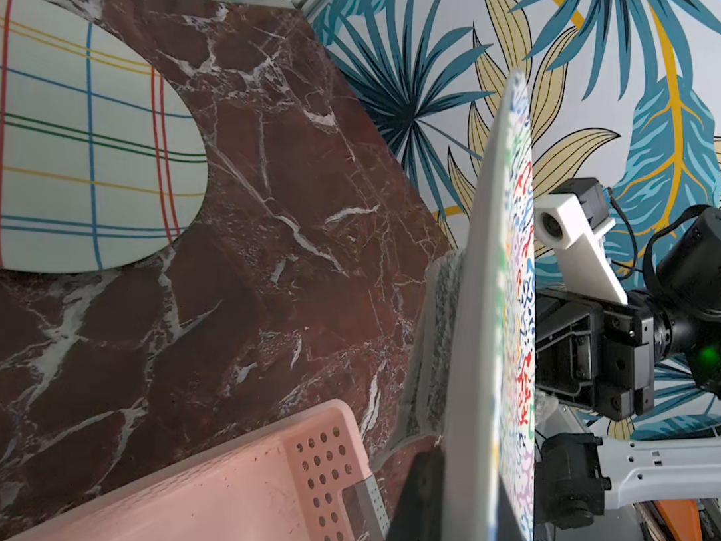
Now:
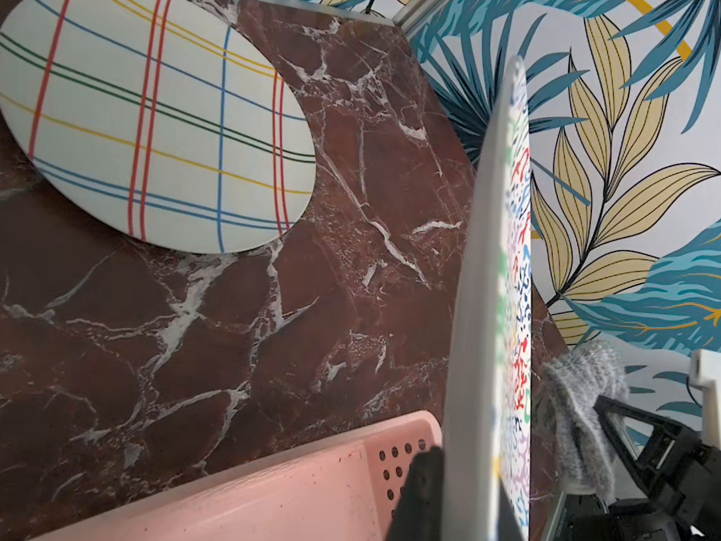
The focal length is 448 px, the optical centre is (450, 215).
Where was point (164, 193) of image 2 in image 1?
[24, 214]
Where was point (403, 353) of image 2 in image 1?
[321, 344]
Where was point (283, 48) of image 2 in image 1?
[161, 41]
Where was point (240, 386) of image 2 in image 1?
[135, 403]
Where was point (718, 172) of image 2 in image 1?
[616, 135]
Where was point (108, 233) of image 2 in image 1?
out of view
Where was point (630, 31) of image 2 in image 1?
[528, 3]
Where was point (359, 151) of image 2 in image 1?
[259, 144]
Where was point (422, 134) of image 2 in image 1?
[331, 120]
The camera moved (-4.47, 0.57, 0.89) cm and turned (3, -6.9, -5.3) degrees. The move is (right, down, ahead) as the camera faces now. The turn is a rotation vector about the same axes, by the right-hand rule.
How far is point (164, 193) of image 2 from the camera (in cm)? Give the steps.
In image 1: (24, 214)
Lens distortion: small
Without the rotation = (24, 214) rotated by (-3, 6.9, 5.3) degrees = (117, 203)
Disparity in x = 117 - 164 = -47 px
Pixels from centre = 117 - 450 = -333 px
Depth = (focal length * move right - pixels from centre * move ahead) / disparity = (448 * (-4.47) - (-333) * 0.89) / (-47) = (-2002.56 - (-296.37)) / (-47) = -1706.19 / (-47) = 36.3 cm
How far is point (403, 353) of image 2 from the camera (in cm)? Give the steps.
In image 1: (321, 344)
Lens distortion: small, but non-square pixels can throw off triangulation
Depth by eye ≈ 49.6 cm
